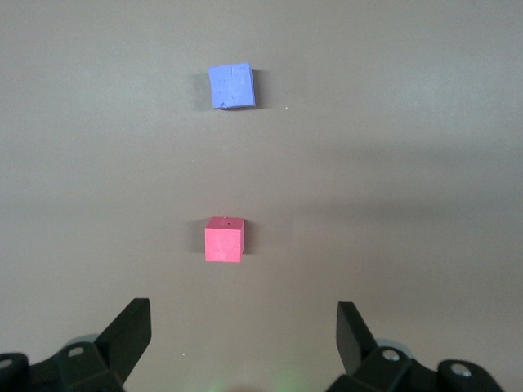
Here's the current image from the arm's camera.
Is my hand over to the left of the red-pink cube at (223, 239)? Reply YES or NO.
NO

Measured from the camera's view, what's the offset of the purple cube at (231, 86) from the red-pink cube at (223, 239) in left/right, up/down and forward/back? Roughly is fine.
2 centimetres to the right, then 23 centimetres up, then 6 centimetres back

